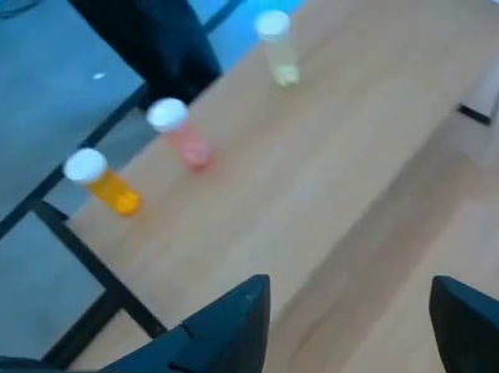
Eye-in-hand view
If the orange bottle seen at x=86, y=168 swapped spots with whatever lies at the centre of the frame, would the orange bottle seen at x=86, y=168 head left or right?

right

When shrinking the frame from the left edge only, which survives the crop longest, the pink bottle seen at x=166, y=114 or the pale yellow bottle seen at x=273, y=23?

the pale yellow bottle

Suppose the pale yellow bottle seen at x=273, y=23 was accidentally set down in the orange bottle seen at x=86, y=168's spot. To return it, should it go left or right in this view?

right

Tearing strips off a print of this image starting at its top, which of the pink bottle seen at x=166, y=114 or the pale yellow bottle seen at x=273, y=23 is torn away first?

the pale yellow bottle

